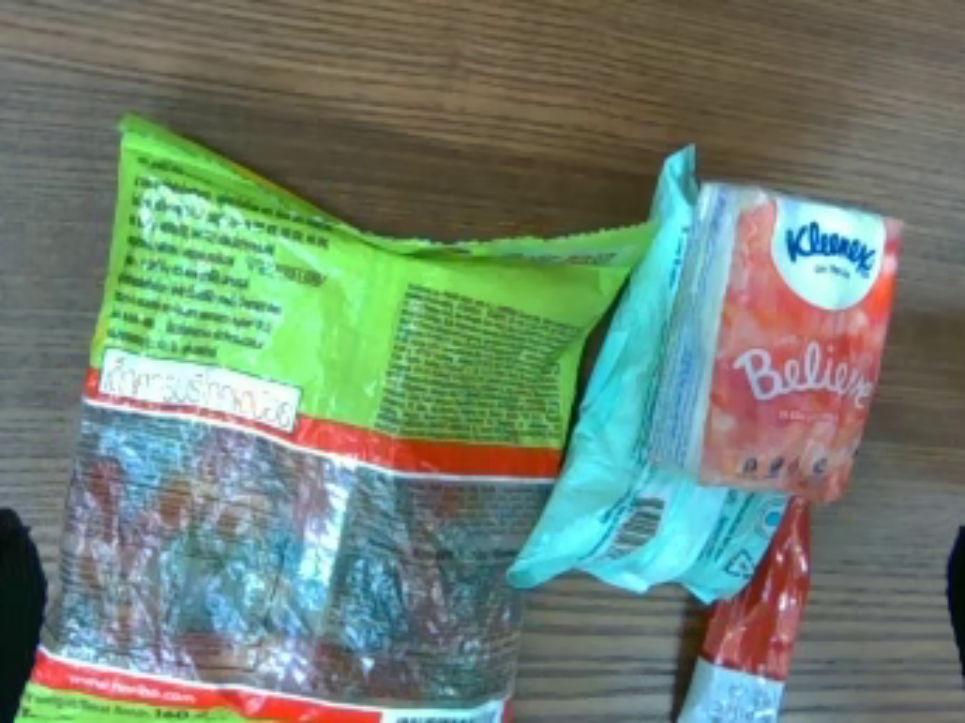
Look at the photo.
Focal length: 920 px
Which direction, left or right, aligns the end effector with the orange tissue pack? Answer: right
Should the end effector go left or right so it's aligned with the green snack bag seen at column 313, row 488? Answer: left
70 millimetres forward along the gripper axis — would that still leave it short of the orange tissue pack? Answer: yes
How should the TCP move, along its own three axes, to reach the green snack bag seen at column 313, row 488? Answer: left 47 millimetres; down 88 millimetres; forward 110 millimetres
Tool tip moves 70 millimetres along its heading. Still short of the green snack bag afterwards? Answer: yes
